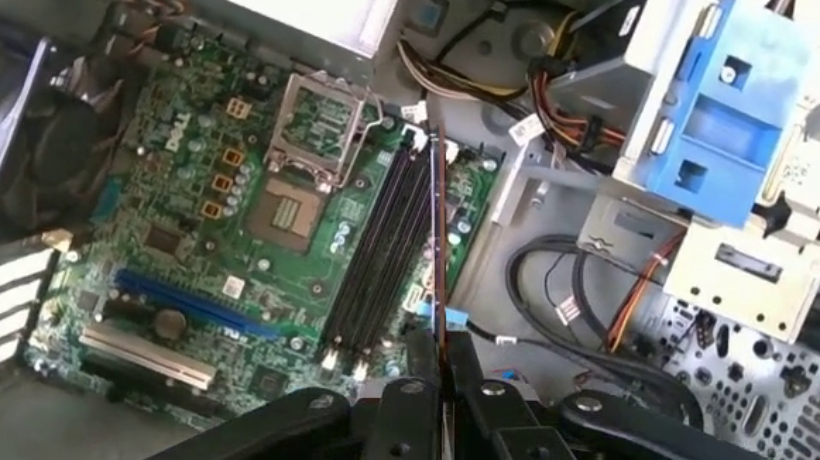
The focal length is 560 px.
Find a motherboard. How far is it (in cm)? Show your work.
Location: (254, 267)
Opposite edges: (195, 426), (318, 73)
Size in pixels = sqrt((318 - 195)**2 + (426 - 73)**2) = 374 px
Actual size ~ 24.7 cm
Distance from the camera = focal length * actual size / size in pixels = 560 * 24.7 / 374 = 37.0 cm
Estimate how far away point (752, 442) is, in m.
0.277
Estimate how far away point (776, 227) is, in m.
0.222
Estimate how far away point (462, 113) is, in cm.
37.2
